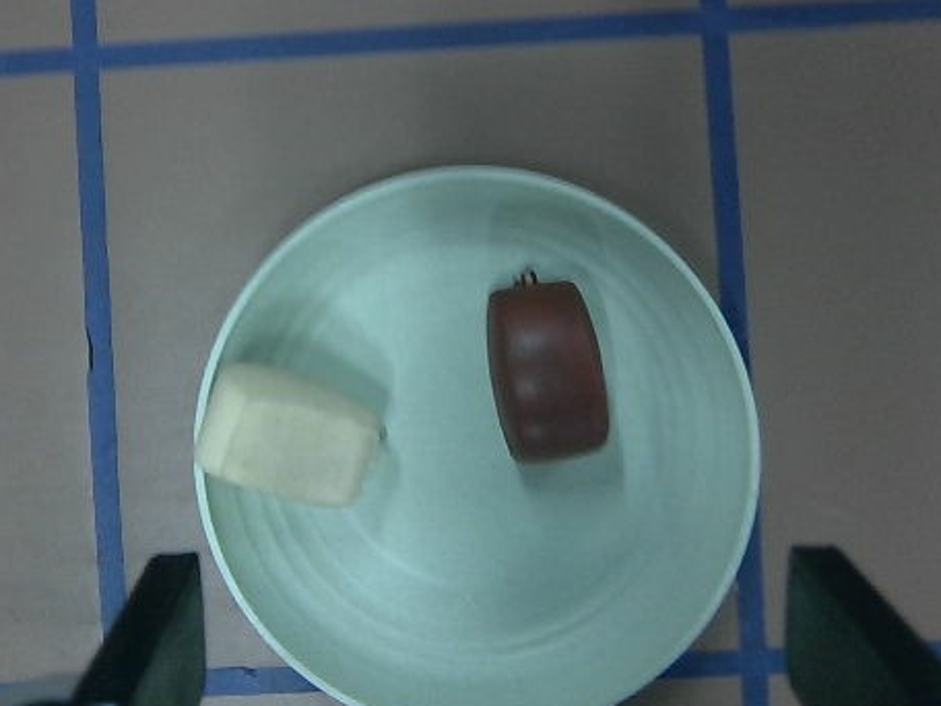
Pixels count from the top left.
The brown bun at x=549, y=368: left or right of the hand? Should be right.
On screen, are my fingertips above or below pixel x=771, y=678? In the 2D image, the fingertips are above pixel x=771, y=678.
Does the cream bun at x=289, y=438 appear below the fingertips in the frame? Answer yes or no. No.
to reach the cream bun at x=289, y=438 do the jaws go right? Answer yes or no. no
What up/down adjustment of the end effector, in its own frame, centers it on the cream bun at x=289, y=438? You'd move 3.0 centimetres down.
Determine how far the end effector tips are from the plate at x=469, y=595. 21.8 centimetres, roughly.
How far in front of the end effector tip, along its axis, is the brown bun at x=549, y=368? About 16.1 centimetres.
